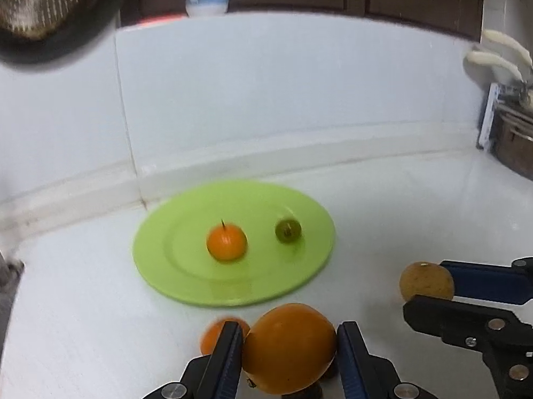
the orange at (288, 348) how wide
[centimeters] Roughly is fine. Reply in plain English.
3 centimeters
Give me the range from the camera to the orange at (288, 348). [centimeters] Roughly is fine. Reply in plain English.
11 centimeters or so.
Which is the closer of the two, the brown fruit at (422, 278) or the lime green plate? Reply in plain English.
Going with the brown fruit.
